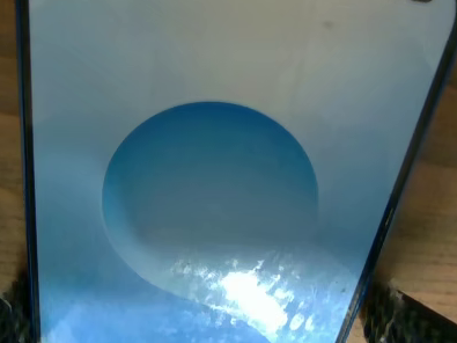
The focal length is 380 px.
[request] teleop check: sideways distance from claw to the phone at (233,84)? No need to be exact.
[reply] Right: 6 mm
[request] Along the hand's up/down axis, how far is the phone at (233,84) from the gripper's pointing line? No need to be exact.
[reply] Up: 57 mm
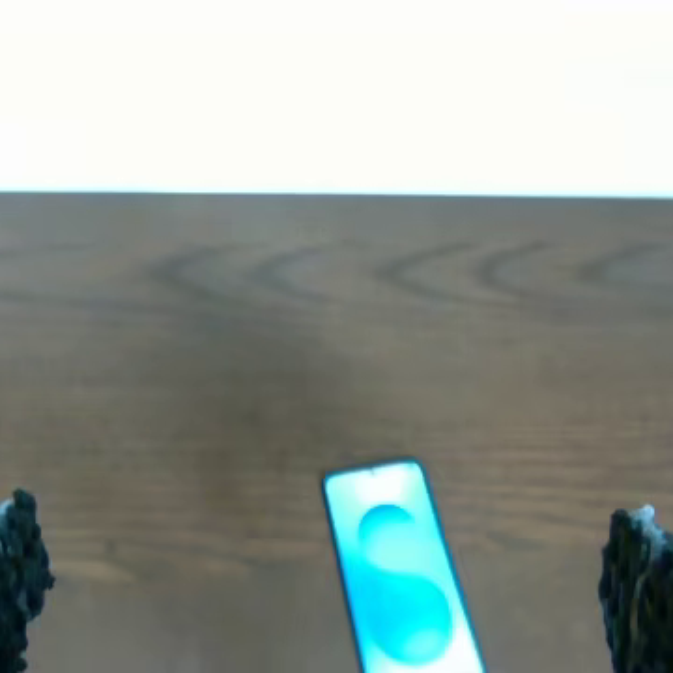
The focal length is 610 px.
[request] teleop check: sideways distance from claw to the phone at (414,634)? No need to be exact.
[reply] Right: 52 mm
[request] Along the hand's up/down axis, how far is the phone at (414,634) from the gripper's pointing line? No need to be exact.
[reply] Down: 261 mm
